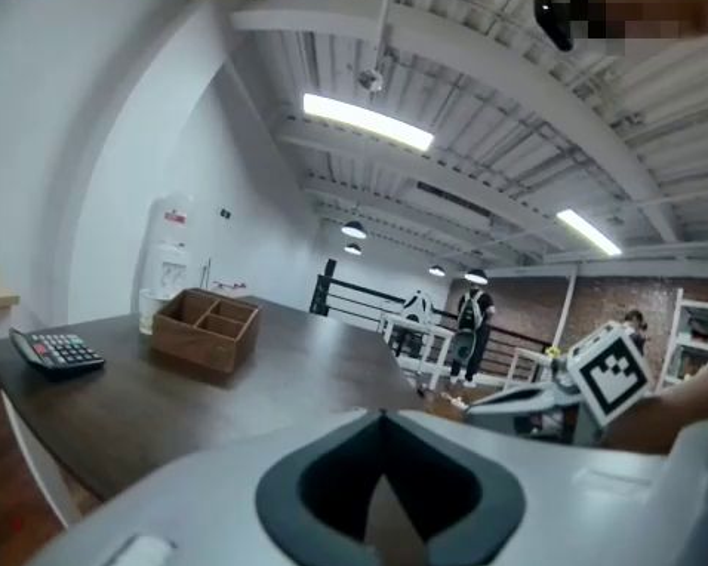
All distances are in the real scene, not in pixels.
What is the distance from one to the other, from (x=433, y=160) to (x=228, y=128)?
8.581ft

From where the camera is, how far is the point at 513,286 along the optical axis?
15.519 ft

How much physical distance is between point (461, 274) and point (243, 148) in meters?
5.075

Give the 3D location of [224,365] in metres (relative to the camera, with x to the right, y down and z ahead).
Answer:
(-0.258, 0.156, 0.396)

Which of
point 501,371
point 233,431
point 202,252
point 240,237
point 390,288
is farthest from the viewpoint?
point 390,288

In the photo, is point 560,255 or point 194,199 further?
point 560,255

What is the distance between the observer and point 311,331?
900 millimetres

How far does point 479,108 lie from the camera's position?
5.779ft

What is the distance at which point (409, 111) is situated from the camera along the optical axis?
7.151 ft

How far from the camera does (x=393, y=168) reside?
294.6 centimetres

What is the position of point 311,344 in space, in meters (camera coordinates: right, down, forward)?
(-0.145, 0.205, 0.733)

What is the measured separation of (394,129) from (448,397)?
2927 millimetres

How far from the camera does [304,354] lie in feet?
2.018

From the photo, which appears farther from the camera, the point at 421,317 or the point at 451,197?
the point at 451,197

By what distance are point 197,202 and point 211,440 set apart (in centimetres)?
259.4

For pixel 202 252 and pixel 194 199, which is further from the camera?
pixel 202 252

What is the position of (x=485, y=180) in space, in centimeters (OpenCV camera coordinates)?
(188.9, -157.4, 287.3)

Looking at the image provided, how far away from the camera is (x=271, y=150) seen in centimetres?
312.1

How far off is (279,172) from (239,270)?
1748 millimetres

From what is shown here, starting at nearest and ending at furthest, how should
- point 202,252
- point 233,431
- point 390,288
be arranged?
point 233,431 < point 202,252 < point 390,288

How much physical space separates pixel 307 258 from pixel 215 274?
300.5 centimetres

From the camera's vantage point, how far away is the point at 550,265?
3.707 metres

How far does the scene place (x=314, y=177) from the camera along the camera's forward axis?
15.561ft
